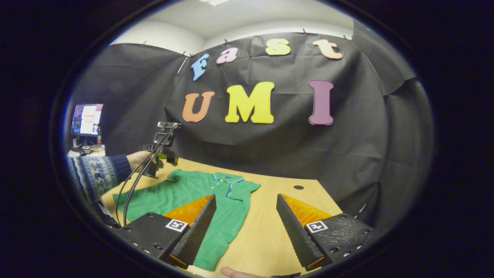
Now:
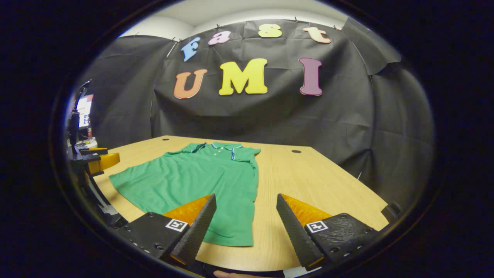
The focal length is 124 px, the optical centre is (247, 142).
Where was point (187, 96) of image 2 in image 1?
[195, 119]
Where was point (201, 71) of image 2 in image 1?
[208, 93]
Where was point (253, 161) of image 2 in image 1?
[246, 200]
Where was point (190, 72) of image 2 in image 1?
[198, 94]
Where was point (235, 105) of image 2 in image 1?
[241, 134]
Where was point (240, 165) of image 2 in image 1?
[232, 204]
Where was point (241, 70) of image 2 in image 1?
[247, 95]
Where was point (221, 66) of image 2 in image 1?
[228, 90]
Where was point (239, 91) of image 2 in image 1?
[245, 119]
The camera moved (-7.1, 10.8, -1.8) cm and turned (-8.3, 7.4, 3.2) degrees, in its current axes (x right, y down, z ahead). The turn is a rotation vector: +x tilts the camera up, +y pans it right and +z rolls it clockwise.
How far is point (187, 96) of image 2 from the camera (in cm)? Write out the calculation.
Match in image 1: (195, 119)
Lens distortion: too large to triangulate
Depth ≈ 82.1 cm
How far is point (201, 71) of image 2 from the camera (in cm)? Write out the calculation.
Match in image 1: (208, 93)
Lens distortion: too large to triangulate
Depth ≈ 78.8 cm
